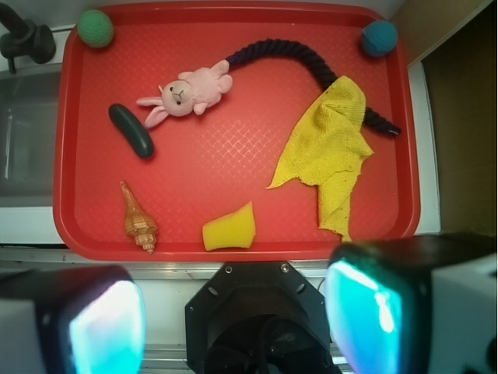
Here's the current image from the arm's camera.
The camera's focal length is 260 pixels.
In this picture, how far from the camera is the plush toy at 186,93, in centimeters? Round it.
25
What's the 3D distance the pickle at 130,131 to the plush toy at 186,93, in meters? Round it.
0.07
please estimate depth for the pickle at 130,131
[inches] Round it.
10
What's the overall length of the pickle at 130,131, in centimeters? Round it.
7
